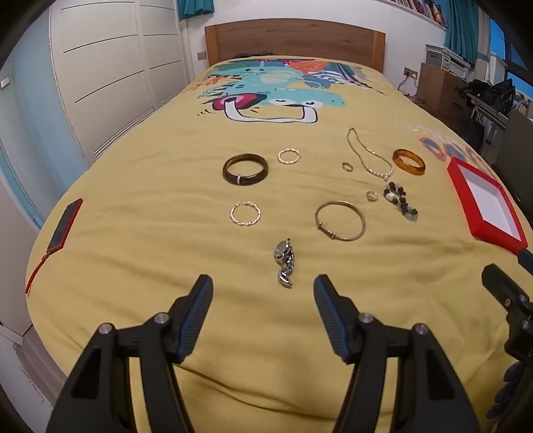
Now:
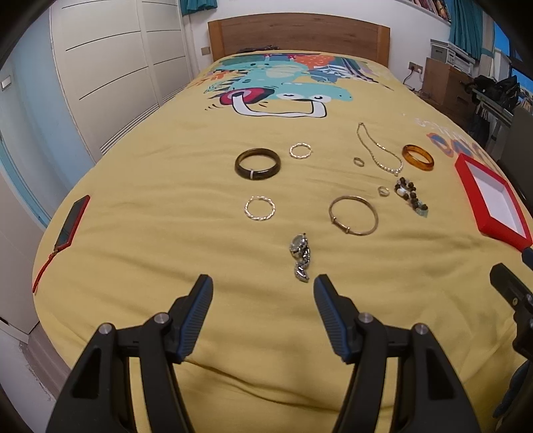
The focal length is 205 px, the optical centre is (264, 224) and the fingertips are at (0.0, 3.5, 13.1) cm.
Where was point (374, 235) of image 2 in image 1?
[361, 240]
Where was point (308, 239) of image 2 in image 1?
[292, 245]
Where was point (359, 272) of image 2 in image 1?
[345, 278]
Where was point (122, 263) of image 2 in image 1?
[114, 267]
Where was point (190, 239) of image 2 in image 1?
[179, 244]
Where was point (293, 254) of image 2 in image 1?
[277, 259]
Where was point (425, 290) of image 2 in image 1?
[413, 296]
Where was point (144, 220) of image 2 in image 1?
[135, 225]
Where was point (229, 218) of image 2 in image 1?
[216, 223]
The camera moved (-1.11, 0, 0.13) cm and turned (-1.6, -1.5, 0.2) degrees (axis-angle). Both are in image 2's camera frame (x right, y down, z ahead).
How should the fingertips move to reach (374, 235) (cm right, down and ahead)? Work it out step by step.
In image 1: (361, 240)
Lens distortion: too large to triangulate
Depth by eye ≈ 22.7 cm
Right of the camera ≈ 13.7 cm
Down from the camera ≈ 1.3 cm
From the fingertips = (right, down, depth) - fingertips = (13.7, 1.3, 22.7) - (0.0, 3.5, 13.1) = (13.7, -2.2, 9.6) cm
Would the fingertips close on that exact spot? no
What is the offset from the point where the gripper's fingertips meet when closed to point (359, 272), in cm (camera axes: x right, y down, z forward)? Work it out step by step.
In image 1: (345, 278)
Lens distortion: too large to triangulate
Depth by eye ≈ 20.0 cm
Right of the camera ≈ 10.4 cm
Down from the camera ≈ 5.2 cm
From the fingertips = (right, down, depth) - fingertips = (10.4, 5.2, 20.0) - (0.0, 3.5, 13.1) = (10.4, 1.7, 6.9) cm
Would the fingertips close on that exact spot? no
